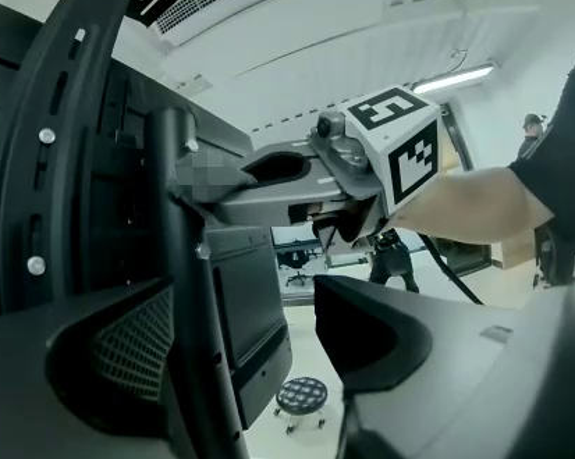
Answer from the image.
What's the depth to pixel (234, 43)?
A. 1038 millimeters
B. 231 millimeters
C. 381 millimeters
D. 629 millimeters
A
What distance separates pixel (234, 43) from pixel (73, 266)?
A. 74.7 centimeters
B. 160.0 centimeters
B
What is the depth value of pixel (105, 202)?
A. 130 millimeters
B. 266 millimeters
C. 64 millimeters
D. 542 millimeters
A
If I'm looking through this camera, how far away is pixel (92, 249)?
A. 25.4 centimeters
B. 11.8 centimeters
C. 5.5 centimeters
B
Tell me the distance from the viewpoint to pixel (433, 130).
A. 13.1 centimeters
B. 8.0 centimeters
A
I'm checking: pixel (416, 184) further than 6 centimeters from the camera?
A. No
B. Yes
B
